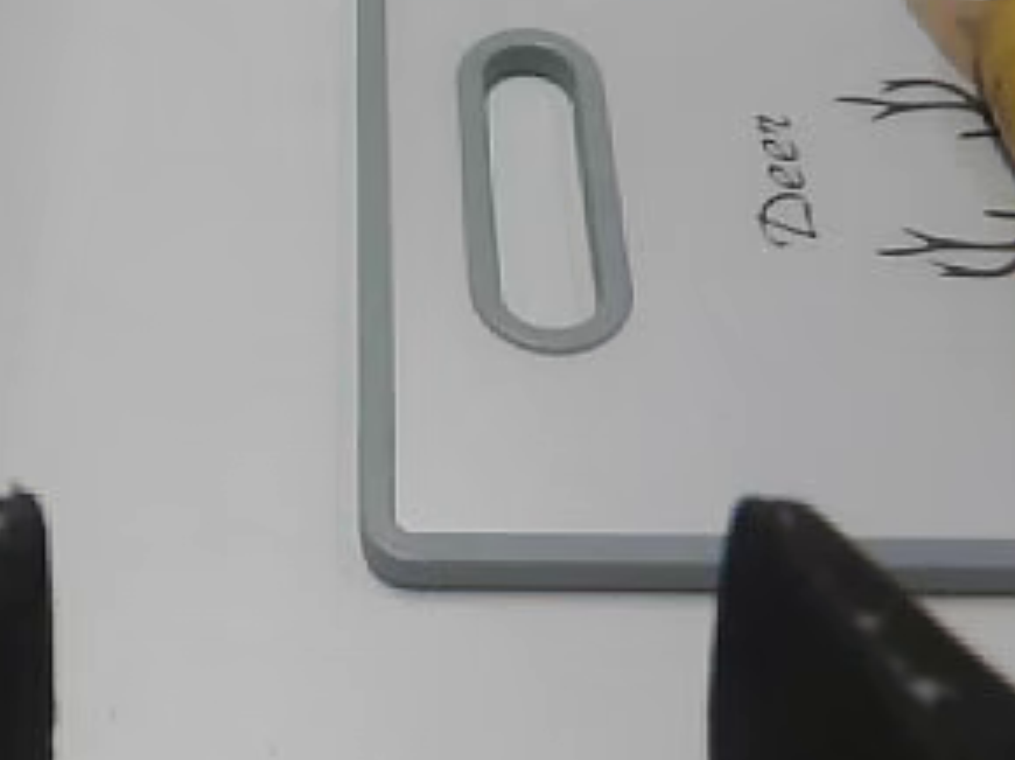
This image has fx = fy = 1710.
The grey handle near x=505, y=57 is approximately 0.04 meters in width.
In camera coordinates, the grey handle near x=505, y=57 has a depth of 0.49 meters.
